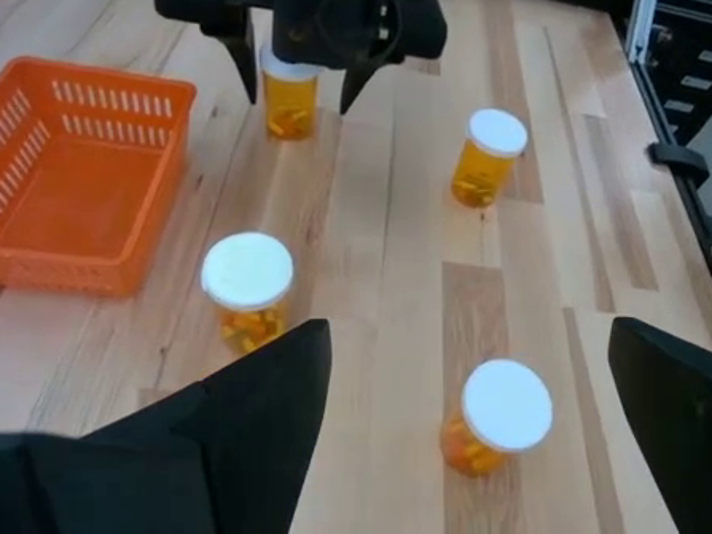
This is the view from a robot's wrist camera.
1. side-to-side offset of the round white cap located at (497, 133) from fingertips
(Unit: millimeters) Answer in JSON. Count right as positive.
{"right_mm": 38}
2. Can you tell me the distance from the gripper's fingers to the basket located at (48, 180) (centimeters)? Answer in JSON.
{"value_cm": 35.8}
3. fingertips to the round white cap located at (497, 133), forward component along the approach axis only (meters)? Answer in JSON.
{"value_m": 0.285}
